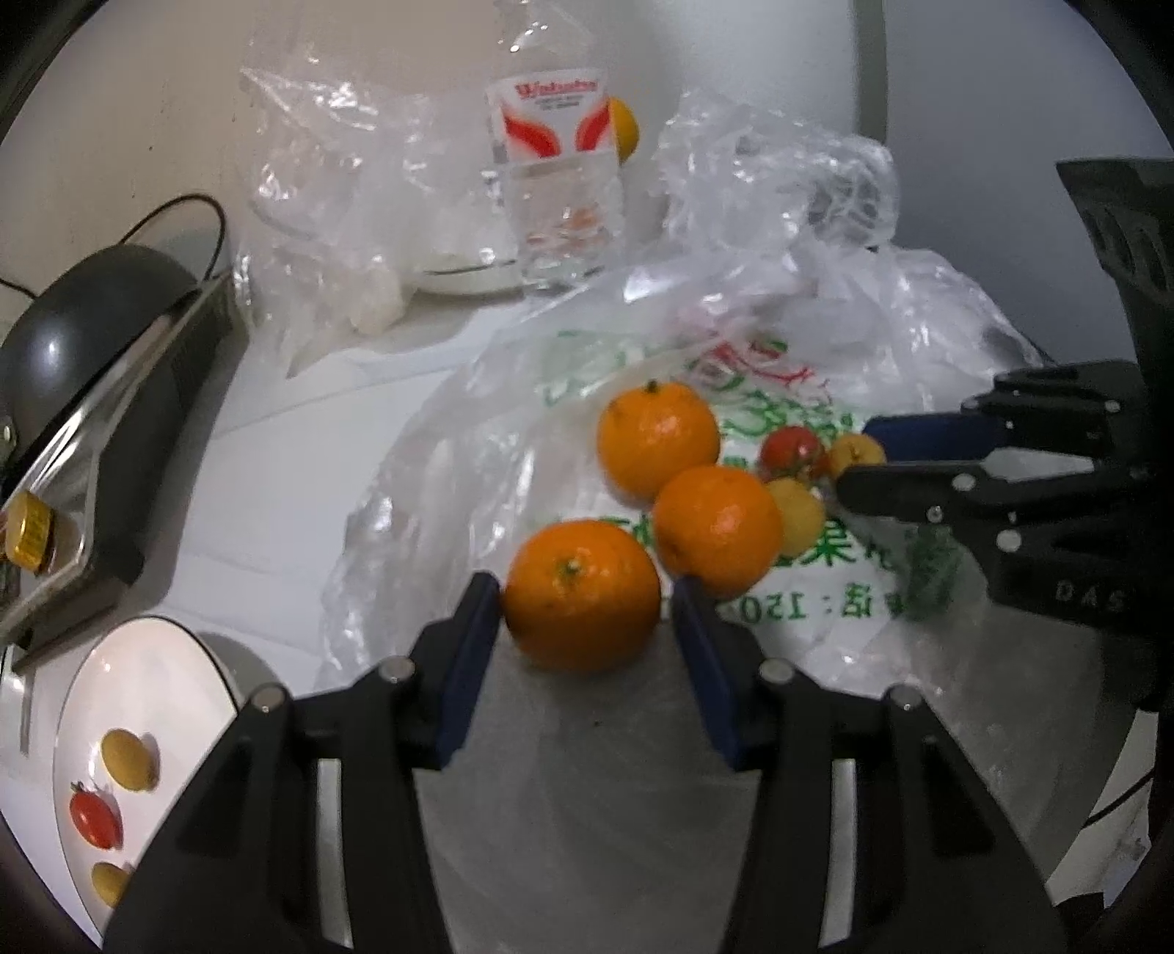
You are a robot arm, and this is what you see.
(1) A vertical line sweeps across the photo from right to left. Which does it reach last, the red tomato at (792, 452) or the orange at (580, 601)?
(A) the red tomato
(B) the orange
Solution: B
(2) Which way, rightward or leftward in the camera's view, must the orange at (580, 601) be slid to knock into the red tomato at (792, 452)?
(A) rightward
(B) leftward
Solution: A
(3) Rotate this image 180 degrees: would the red tomato at (792, 452) then appear higher than the orange at (580, 601)?
(A) no
(B) yes
Solution: A
